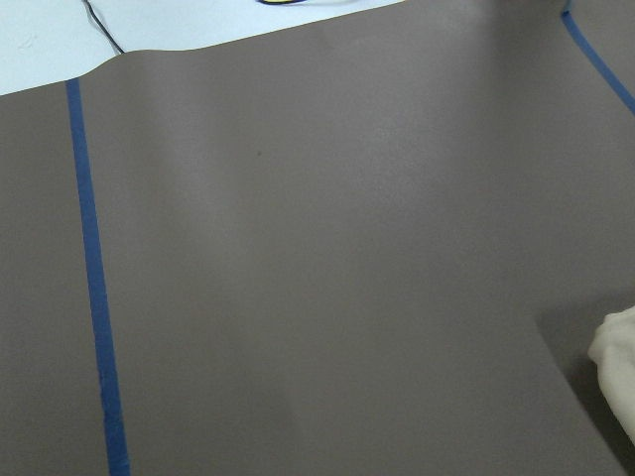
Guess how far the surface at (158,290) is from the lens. 0.281 metres.
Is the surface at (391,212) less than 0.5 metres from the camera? yes
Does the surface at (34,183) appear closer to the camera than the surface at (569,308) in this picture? no
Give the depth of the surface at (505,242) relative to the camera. 0.294 metres, roughly.
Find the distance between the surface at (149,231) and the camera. I'd estimate 0.300 metres.
